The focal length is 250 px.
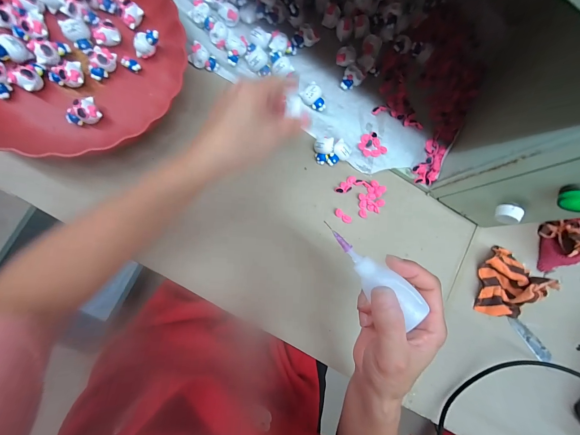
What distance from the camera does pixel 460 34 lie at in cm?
39.0

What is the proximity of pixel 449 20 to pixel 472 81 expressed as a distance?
0.317 feet

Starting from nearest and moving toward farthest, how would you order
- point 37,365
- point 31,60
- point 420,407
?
point 37,365, point 31,60, point 420,407

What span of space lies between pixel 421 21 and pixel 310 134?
0.236 metres

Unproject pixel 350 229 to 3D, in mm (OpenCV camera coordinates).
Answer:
(82, 17, 349)

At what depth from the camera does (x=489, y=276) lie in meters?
0.367

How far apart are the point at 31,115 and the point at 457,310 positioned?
589 mm

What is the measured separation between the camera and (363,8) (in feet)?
1.114

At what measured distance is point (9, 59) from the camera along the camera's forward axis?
0.920 feet

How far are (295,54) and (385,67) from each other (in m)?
0.126

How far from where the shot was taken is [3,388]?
16.1 cm

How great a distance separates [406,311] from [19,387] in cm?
27.5

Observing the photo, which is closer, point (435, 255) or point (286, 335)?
point (286, 335)

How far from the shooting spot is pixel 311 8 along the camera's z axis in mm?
349

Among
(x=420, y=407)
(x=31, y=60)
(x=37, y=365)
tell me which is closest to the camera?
(x=37, y=365)

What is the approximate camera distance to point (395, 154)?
1.153ft

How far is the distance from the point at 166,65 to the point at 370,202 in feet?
1.043

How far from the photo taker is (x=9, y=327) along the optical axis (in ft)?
0.598

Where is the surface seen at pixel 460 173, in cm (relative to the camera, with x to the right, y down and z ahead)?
(20.7, -5.3, 31.1)

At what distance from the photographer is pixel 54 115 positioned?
0.294 m

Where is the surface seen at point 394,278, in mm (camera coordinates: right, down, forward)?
(81, 48, 198)

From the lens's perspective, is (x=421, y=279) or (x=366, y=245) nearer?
(x=421, y=279)
